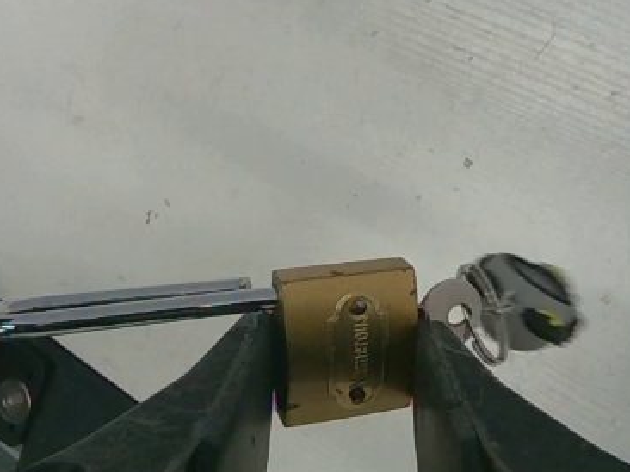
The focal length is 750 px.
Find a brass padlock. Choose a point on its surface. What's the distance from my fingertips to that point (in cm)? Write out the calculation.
Where the fingertips would meet: pixel (342, 328), depth ≈ 14.9 cm
Brass padlock: pixel (345, 302), depth ≈ 13.6 cm
Ahead = object depth − fingertip depth = 13.6 − 14.9 = -1.3 cm
Right of the fingertips ≈ 0.1 cm
Down from the fingertips ≈ -0.6 cm
Total distance = √(ahead² + right² + down²) = √((-1.3)² + 0.1² + (-0.6)²) = 1.4 cm
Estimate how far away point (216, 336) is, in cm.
44.4
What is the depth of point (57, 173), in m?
0.486
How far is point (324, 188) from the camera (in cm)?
41.1
